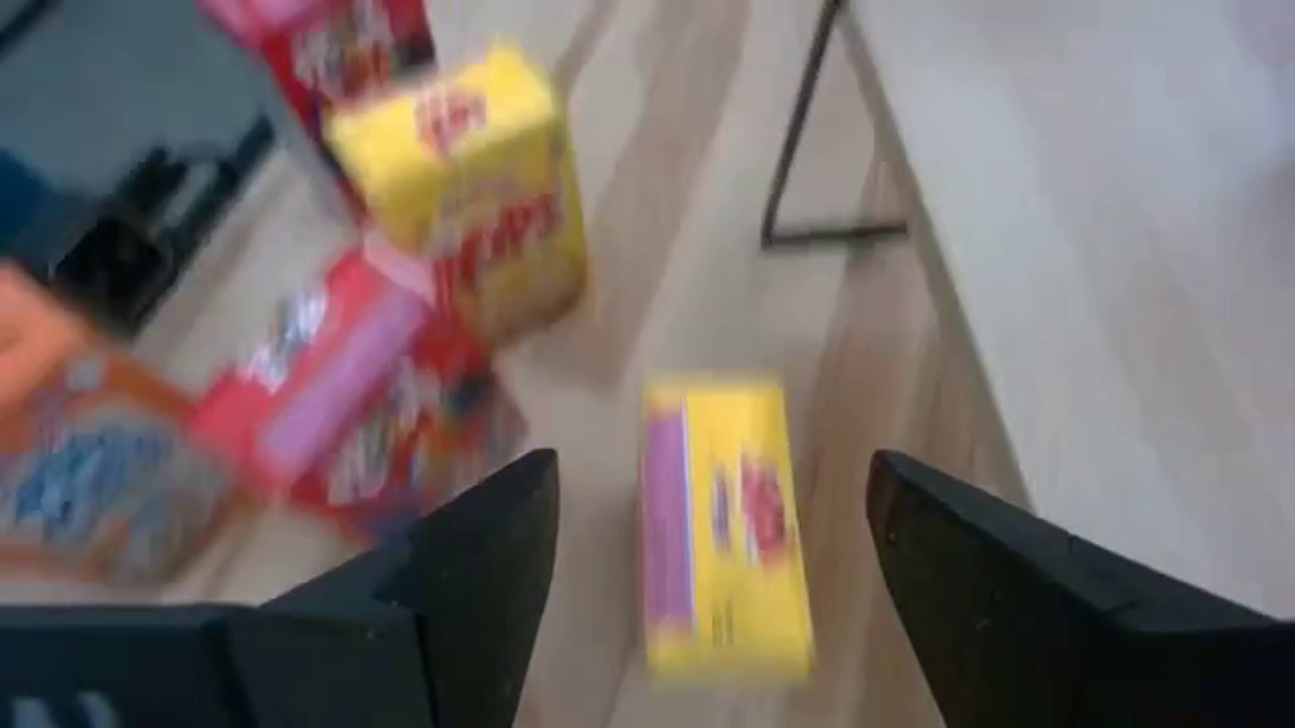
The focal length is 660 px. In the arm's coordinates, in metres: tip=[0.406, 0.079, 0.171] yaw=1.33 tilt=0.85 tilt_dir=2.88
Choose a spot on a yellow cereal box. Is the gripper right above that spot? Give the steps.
Yellow cereal box: pixel (731, 528)
Where the gripper would land: (693, 556)
Gap right in the picture ≈ 0.009 m
Gap up in the picture ≈ 0.007 m
Picture right, in the arm's axes = (cos(yaw), sin(yaw)) = (cos(1.33), sin(1.33)) = (0.238, 0.971)
Picture up, in the arm's axes = (-sin(yaw), cos(yaw)) = (-0.971, 0.238)
Move = gap right × picture right + gap up × picture up = 0.009 × (0.238, 0.971) + 0.007 × (-0.971, 0.238) = (-0.005, 0.010) m
Goal = tip + move = (0.406, 0.079) + (-0.005, 0.010) = (0.401, 0.089) m
Distance to move = √((-0.005)² + 0.010²) = 0.011 m
Lined up (within 0.02 m)? 0.011 < 0.02, so yes
